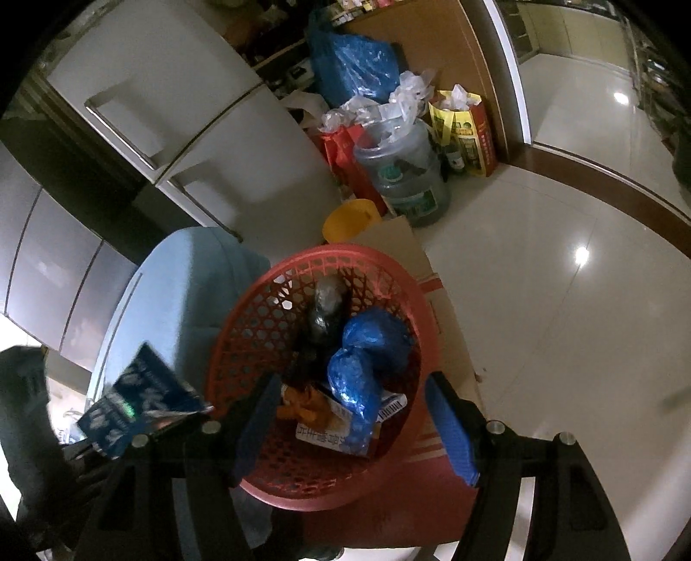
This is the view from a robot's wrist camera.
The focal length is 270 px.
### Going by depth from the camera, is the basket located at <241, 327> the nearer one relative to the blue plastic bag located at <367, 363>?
no

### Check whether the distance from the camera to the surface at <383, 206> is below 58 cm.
no

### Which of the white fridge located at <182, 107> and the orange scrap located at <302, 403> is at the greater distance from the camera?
the white fridge

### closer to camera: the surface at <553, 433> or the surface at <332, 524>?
the surface at <332, 524>

